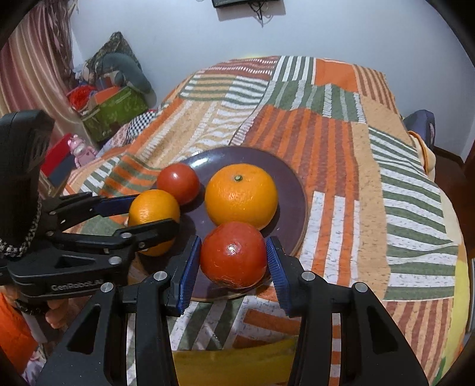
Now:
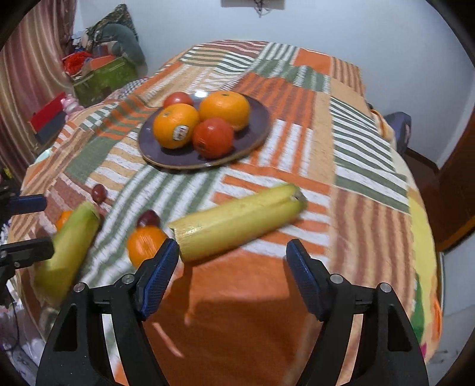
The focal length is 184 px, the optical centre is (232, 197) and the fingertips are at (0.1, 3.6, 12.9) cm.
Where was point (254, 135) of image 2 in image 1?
[287, 229]
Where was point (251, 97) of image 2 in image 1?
[274, 154]
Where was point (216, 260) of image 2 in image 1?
out of view
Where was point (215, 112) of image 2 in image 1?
[229, 210]
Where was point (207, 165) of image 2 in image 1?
[228, 297]
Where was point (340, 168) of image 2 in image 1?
[394, 275]
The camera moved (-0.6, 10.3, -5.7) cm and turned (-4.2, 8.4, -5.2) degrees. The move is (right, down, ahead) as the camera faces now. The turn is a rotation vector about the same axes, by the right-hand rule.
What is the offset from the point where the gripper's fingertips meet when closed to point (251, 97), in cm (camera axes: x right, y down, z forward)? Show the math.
Same point in image 1: (274, 154)
Lens distortion: too large to triangulate
Depth ≈ 27.2 cm
Right of the camera ≈ 3.2 cm
Down from the camera ≈ -16.4 cm
From the fingertips = (right, down, depth) - fingertips = (3.2, -16.4, 27.2) - (0.1, 3.6, 12.9) = (3.1, -20.0, 14.3) cm
Is that point where the fingertips would close? no
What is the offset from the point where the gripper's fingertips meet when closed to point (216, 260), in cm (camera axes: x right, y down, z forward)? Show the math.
Same point in image 1: out of view, so can't triangulate
Depth ≈ 13.9 cm
Right of the camera ≈ -1.2 cm
Down from the camera ≈ 5.0 cm
From the fingertips = (right, down, depth) - fingertips = (-1.2, 5.0, 13.9) - (0.1, 3.6, 12.9) = (-1.3, 1.4, 1.0) cm
Is that point where the fingertips would close? maybe
